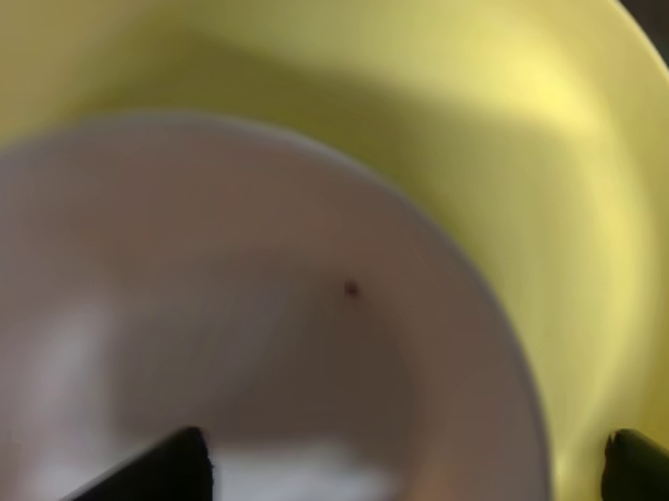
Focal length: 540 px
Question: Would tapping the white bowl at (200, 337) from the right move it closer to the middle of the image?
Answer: no

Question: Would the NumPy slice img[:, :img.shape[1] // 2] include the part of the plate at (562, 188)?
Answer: no

